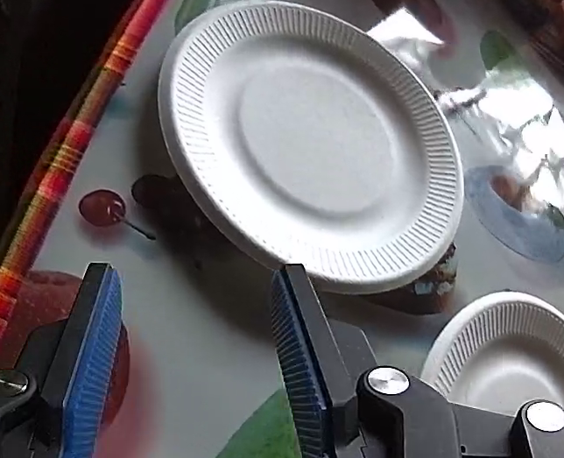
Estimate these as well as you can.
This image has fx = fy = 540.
Comparing point (558, 115) and point (144, 22), the smaller distance from the camera belongs to point (144, 22).
Measured from the camera, point (193, 226) is 9 inches away.
From the lens, point (172, 358) is about 8 inches away.
Of point (101, 304) and point (516, 365), the one nearer the lens is point (101, 304).
A straight line from point (193, 226) to point (558, 115) would be 15 inches long.
